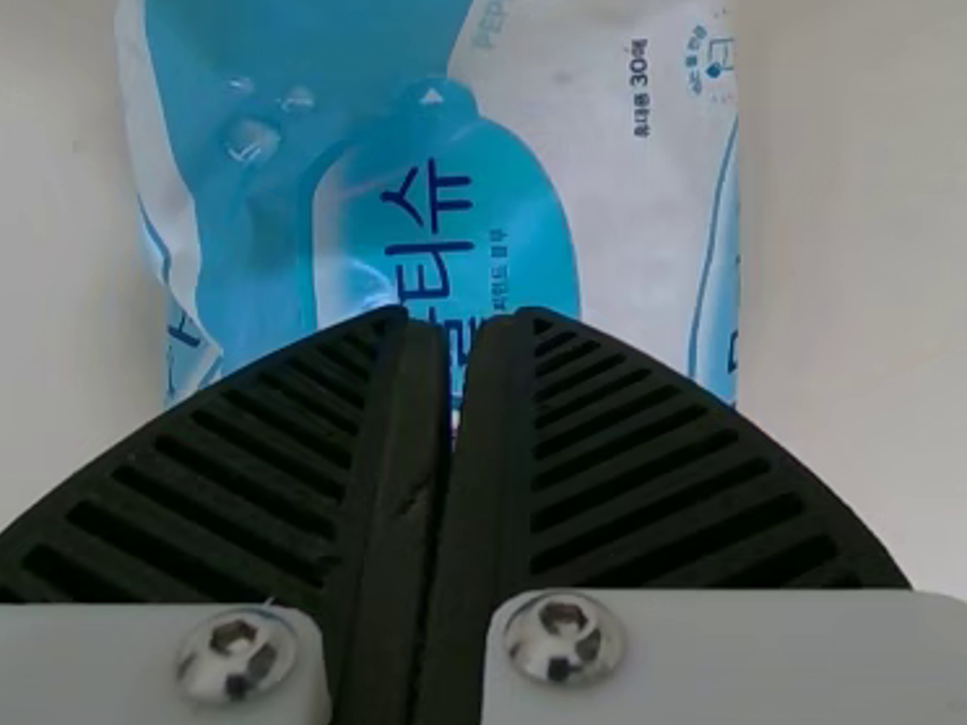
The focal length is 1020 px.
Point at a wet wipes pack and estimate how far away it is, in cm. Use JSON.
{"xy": [440, 94], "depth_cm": 14.7}
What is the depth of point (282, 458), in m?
0.09
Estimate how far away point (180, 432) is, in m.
0.10
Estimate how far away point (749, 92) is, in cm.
18.6
